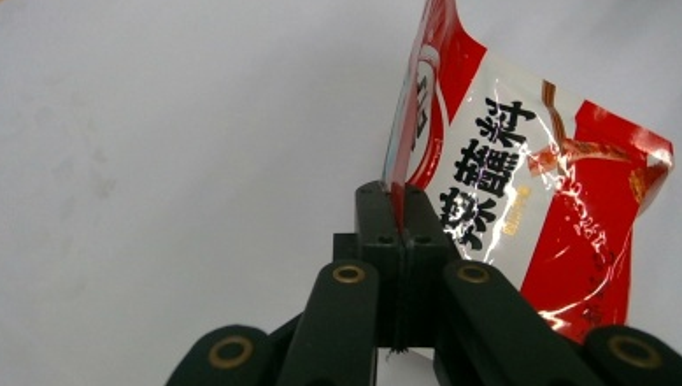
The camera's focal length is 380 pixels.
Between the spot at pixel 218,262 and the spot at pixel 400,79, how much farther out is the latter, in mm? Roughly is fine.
36 mm
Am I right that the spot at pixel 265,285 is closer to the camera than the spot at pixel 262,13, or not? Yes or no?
yes
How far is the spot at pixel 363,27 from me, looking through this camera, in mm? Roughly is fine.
251 mm
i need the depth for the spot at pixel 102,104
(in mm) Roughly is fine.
238 mm
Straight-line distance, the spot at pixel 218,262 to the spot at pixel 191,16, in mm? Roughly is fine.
173 mm
